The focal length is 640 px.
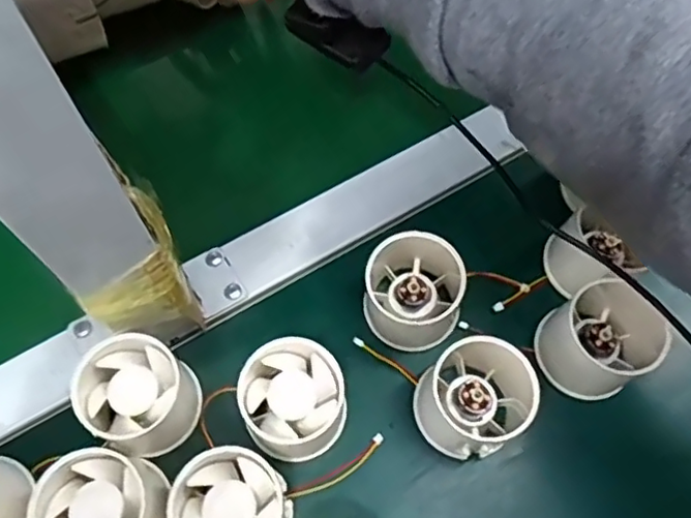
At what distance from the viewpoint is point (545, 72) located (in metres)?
0.274

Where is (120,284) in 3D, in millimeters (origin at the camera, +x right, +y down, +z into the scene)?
(-101, 12, 285)

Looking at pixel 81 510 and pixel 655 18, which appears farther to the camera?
pixel 81 510

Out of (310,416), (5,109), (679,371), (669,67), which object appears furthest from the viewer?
(679,371)

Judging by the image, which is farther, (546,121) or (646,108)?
(546,121)

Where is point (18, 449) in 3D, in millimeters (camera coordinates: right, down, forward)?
(-177, 103, 343)

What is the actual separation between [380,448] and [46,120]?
240 millimetres

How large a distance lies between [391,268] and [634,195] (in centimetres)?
14.4

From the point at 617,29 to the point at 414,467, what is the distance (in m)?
0.235

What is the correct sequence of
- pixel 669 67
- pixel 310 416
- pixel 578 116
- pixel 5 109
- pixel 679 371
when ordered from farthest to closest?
pixel 679 371 → pixel 310 416 → pixel 578 116 → pixel 669 67 → pixel 5 109

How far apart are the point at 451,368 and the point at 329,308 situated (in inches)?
3.10

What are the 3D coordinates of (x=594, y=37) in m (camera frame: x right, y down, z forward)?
(0.100, -0.089, 0.257)

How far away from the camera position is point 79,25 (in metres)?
0.426

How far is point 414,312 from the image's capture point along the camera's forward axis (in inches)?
13.98

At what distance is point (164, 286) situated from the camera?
0.987 ft

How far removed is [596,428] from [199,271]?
0.257 m

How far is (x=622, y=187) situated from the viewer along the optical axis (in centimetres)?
27.5

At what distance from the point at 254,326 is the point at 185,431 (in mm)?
70

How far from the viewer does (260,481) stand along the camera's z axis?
1.003 feet

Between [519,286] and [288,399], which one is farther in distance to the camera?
[519,286]

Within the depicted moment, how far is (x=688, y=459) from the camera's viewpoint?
0.382 metres

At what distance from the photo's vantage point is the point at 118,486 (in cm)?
30.0

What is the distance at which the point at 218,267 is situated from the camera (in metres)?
0.388
